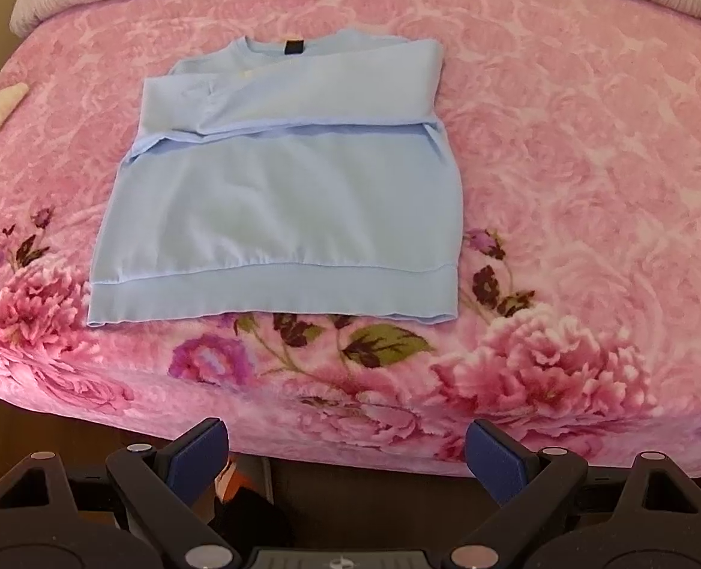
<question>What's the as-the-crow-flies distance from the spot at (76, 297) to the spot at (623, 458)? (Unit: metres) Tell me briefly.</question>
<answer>They're about 0.696 m apart.</answer>
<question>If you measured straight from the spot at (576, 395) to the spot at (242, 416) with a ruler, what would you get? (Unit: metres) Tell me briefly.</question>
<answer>Around 0.376 m.</answer>
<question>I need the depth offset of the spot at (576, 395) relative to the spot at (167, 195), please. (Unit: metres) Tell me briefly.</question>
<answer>Roughly -0.141 m.</answer>
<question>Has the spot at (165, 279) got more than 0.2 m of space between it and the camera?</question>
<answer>yes</answer>
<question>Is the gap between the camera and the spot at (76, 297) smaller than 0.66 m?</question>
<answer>yes</answer>
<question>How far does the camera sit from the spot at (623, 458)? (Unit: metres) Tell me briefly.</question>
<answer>0.446 m or so.</answer>
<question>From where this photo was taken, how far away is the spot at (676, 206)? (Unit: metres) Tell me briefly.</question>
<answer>Roughly 0.468 m.</answer>
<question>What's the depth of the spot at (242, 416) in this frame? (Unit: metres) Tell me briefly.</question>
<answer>About 0.514 m.</answer>
